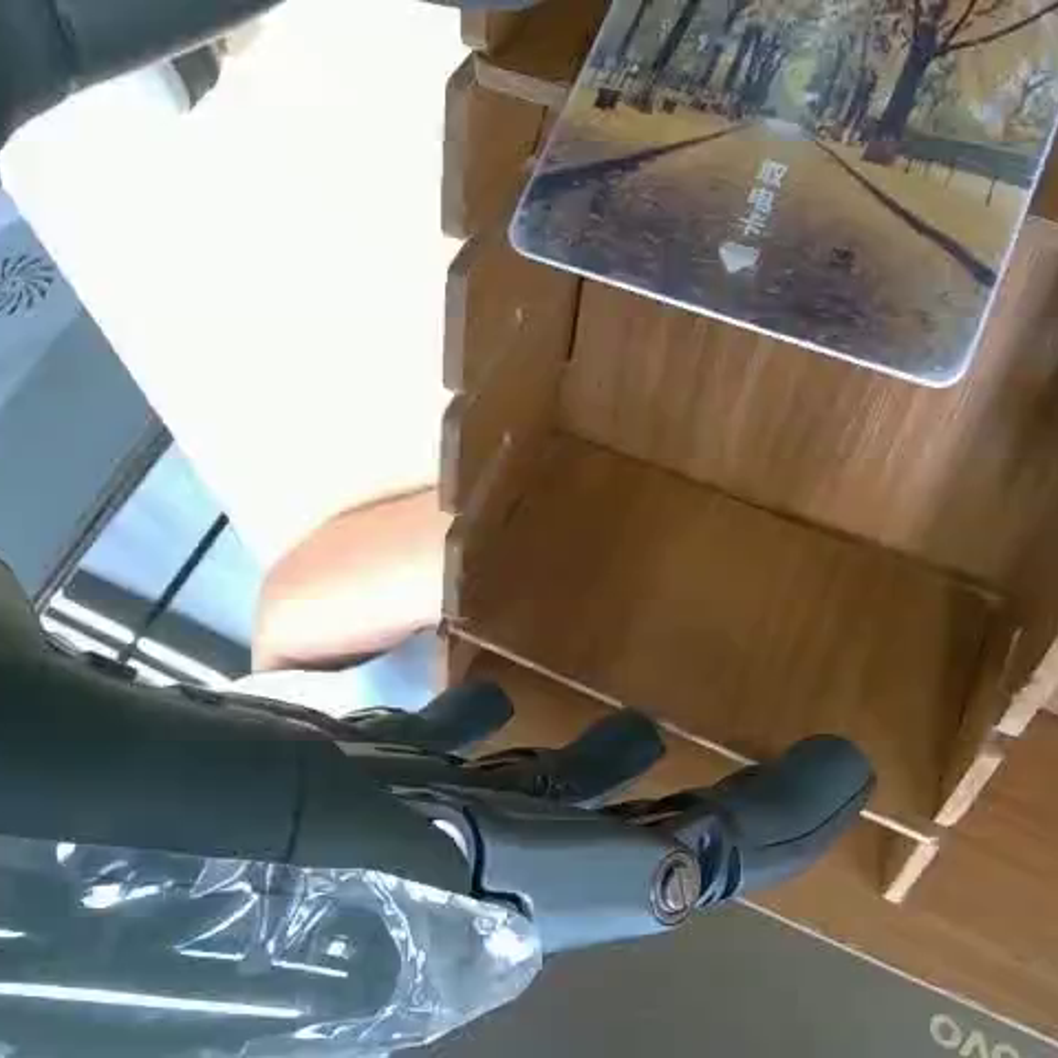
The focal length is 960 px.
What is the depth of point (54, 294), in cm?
109.3
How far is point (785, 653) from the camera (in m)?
0.192
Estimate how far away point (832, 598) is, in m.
0.198
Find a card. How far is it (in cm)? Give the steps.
Position in the image: (810, 153)
Edges: (586, 57), (1027, 199)
Apparent span = √((1027 − 586)² + (199 − 57)²) = 463 px
Physical span ≈ 6.1 cm
Distance = focal length × physical span / apparent span = 960 × 6.1 / 463 = 12.6 cm
